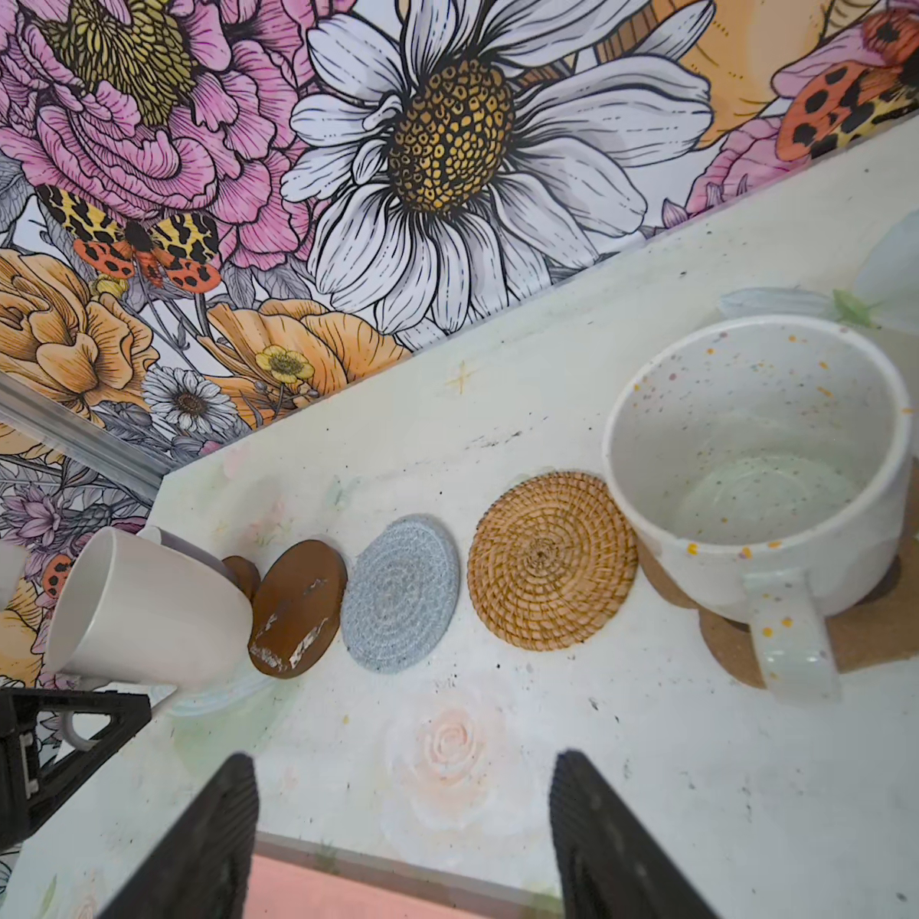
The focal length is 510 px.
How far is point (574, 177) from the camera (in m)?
0.373
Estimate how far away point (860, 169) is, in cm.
30.2
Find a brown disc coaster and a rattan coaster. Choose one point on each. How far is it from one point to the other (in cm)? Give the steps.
Brown disc coaster: pixel (297, 598), depth ≈ 42.7 cm
Rattan coaster: pixel (552, 557), depth ≈ 30.8 cm
Difference across the image ≈ 18.3 cm
Depth difference = 42.7 − 30.8 = 11.9 cm
Distance = √(difference across the image² + depth difference²) = √(18.3² + 11.9²) = 21.8 cm
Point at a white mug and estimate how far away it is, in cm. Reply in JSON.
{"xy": [154, 620], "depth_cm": 29.0}
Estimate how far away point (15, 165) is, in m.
0.425
